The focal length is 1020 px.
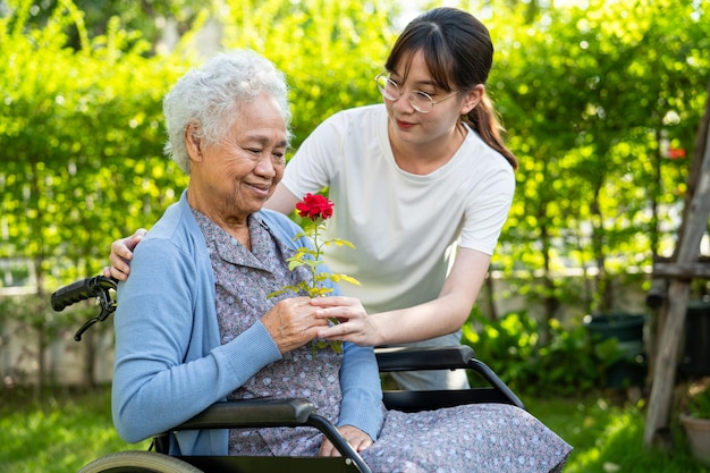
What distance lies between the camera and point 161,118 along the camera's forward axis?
557 cm

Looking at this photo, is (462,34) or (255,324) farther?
(462,34)

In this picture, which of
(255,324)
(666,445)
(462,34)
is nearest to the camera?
(255,324)

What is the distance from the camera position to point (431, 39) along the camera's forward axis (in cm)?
261

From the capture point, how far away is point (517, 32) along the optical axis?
18.0 feet

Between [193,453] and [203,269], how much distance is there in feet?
1.30

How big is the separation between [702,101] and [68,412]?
3711mm

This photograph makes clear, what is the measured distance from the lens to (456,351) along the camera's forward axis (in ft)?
8.33

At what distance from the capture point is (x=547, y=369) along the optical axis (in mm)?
5691

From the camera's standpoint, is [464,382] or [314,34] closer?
[464,382]

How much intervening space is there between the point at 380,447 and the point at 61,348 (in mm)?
4176

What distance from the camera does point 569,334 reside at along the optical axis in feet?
18.5

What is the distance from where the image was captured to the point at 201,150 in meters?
2.26

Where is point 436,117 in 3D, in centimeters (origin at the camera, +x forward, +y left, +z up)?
(266, -21, 31)

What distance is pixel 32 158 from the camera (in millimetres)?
5621

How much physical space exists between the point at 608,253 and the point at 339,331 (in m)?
3.84

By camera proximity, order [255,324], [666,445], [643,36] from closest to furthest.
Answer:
[255,324] < [666,445] < [643,36]

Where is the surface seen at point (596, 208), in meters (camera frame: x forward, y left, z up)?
(5.67, -1.35, 0.16)

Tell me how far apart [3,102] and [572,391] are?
348 centimetres

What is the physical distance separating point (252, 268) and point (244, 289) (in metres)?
0.06

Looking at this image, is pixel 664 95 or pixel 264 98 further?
pixel 664 95

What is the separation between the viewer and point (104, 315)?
2.33 m

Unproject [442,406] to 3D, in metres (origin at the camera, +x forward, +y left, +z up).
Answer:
(2.59, -0.22, -0.43)
